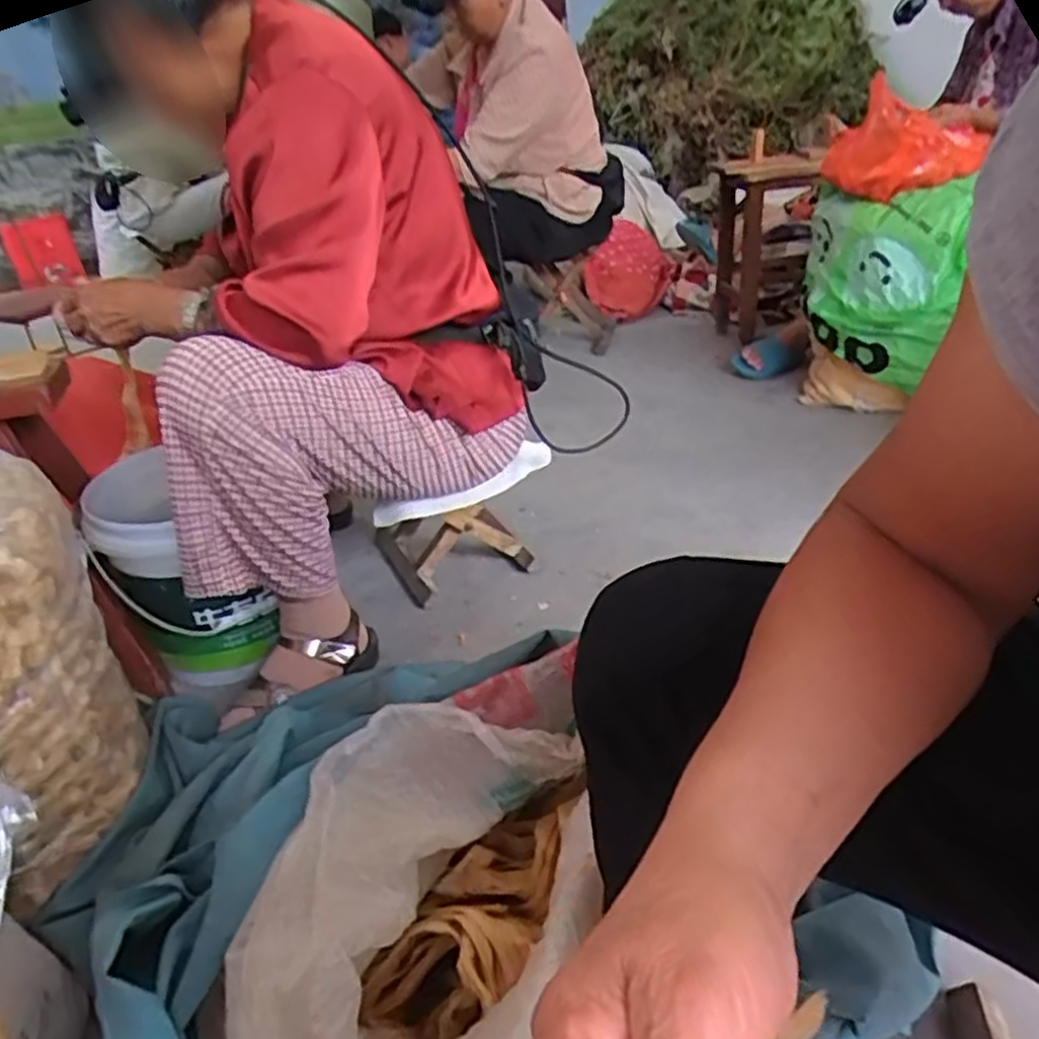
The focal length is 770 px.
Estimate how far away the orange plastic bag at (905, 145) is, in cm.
139.5
